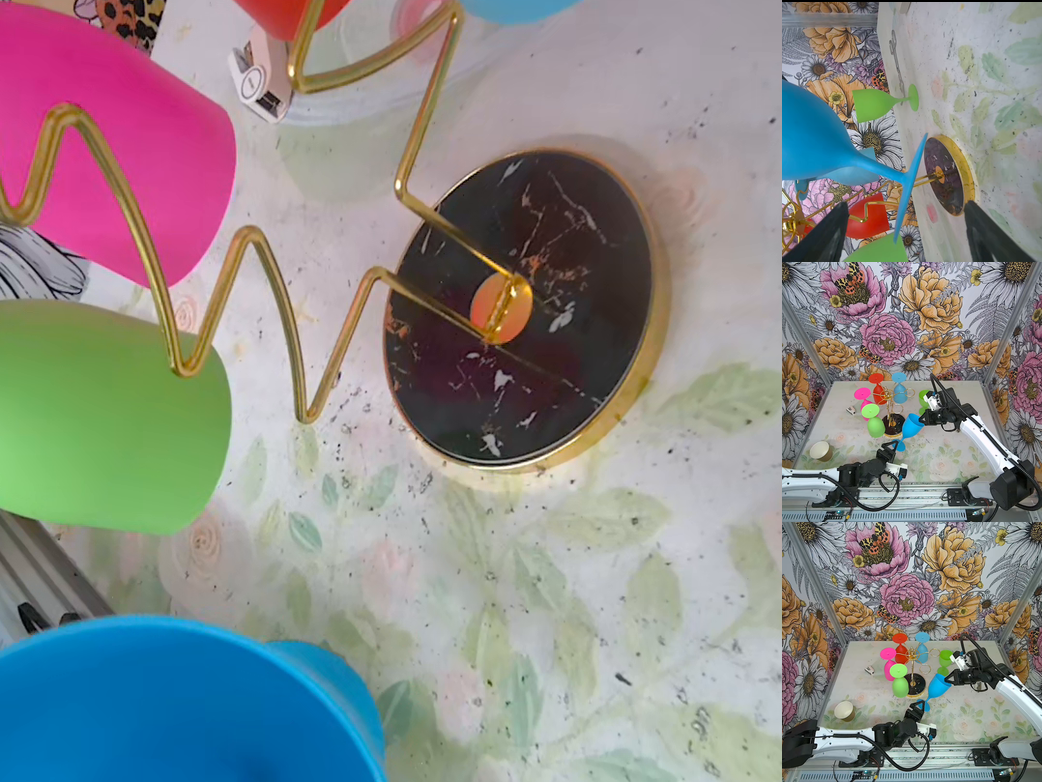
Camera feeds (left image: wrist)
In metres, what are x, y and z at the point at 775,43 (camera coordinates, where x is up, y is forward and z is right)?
(0.141, 0.303, 0.170)

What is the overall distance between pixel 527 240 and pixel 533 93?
3.61 inches

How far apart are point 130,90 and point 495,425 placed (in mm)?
205

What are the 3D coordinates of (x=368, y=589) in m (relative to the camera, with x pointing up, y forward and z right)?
(-0.113, 0.380, -0.014)

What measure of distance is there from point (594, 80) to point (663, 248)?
10.0cm

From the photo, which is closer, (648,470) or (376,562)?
(648,470)

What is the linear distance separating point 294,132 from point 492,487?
30.2 centimetres

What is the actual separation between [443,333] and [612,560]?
0.461ft

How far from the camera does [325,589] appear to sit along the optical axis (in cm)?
40.1

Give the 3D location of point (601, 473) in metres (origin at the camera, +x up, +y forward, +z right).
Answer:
(-0.039, 0.308, 0.101)

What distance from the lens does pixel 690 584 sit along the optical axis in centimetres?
27.3

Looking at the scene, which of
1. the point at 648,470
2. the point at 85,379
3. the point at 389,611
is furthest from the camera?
the point at 389,611

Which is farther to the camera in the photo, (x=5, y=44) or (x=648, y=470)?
(x=648, y=470)

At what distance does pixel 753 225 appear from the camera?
0.954 ft

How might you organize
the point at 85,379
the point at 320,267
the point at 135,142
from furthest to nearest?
the point at 320,267
the point at 135,142
the point at 85,379

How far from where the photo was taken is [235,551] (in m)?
0.459

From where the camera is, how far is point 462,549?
0.346m

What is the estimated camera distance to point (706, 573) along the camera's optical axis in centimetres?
27.0

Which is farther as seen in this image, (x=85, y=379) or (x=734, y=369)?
(x=734, y=369)

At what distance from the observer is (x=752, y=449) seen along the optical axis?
27.1cm

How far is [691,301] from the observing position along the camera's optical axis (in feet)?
0.984

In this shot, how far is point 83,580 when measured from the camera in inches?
22.70

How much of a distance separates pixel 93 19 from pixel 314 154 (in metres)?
0.346
